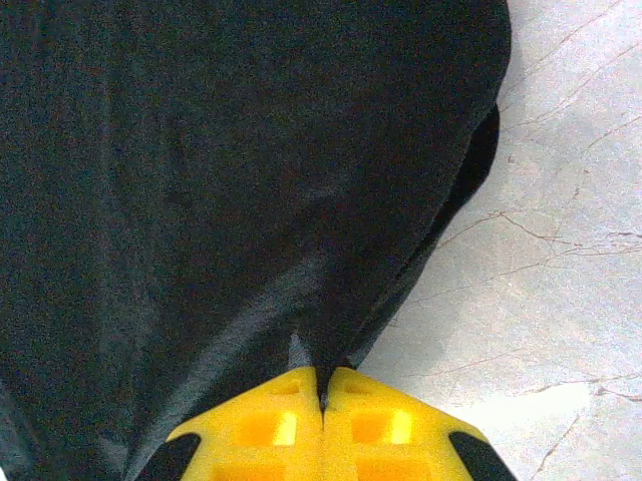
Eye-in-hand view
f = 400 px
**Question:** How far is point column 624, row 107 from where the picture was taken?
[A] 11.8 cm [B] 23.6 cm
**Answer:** A

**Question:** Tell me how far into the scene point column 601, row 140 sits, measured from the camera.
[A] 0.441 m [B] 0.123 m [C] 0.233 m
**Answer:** B

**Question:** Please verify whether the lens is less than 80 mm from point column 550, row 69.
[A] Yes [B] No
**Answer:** B

